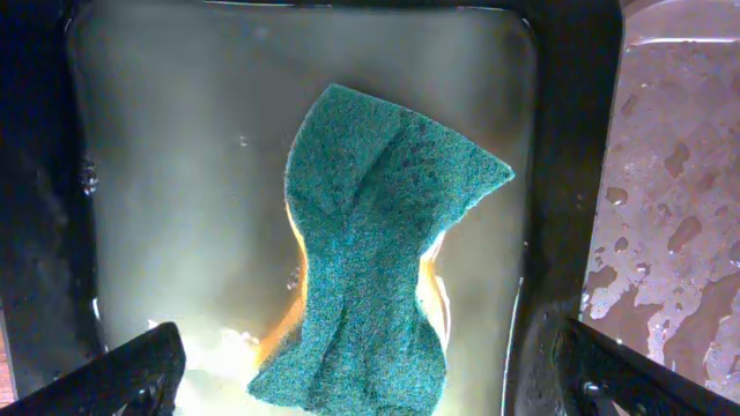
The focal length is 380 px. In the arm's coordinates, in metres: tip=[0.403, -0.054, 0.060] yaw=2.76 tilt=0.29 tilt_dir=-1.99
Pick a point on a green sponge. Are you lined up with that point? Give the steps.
Green sponge: at (370, 254)
Spot straight below the gripper: (367, 290)
Offset right in the picture ≈ 0.000 m
Offset up in the picture ≈ 0.013 m
Picture right, in the arm's axes = (cos(yaw), sin(yaw)) = (cos(2.76), sin(2.76)) = (-0.928, 0.372)
Picture up, in the arm's axes = (-sin(yaw), cos(yaw)) = (-0.372, -0.928)
Move = offset right × picture right + offset up × picture up = 0.000 × (-0.928, 0.372) + 0.013 × (-0.372, -0.928) = (-0.005, -0.012) m
Target = tip + move = (0.403, -0.054) + (-0.005, -0.012) = (0.398, -0.066) m
Distance to move = √((-0.005)² + (-0.012)²) = 0.013 m
Lined up (within 0.02 m)? 0.013 < 0.02, so yes
